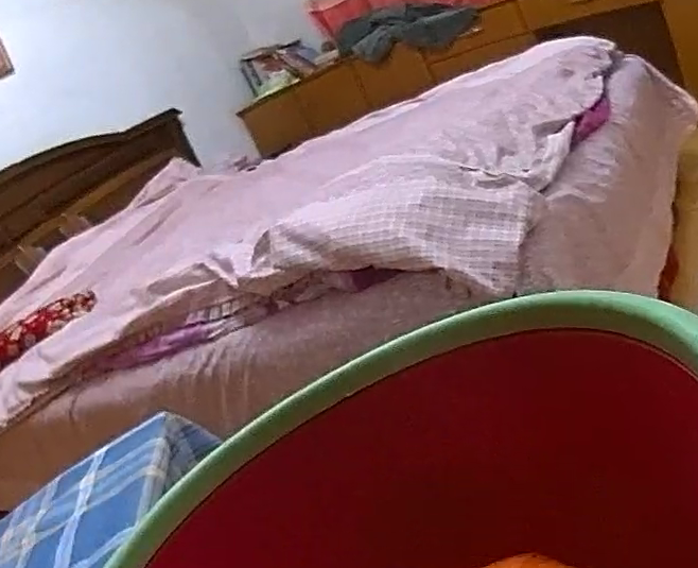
| which nearer the point at [146, 120] vs the point at [0, 304] | the point at [0, 304] |
| deeper object, the point at [94, 375] vs the point at [425, 74] | the point at [425, 74] |
| the point at [690, 125] vs the point at [693, 282] depth delta | 0.59 meters |
| sensor-to-point at [251, 331] distance | 0.89 meters |
